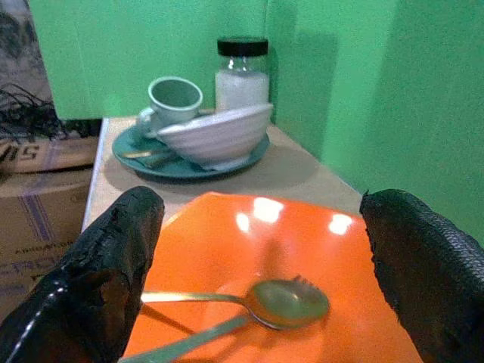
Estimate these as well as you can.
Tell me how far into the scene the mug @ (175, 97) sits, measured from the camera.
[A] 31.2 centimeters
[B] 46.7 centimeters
B
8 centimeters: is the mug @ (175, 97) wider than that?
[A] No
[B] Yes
B
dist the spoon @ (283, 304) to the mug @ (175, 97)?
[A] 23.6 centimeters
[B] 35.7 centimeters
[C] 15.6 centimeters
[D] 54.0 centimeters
B
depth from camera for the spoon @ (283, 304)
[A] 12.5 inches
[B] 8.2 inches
B
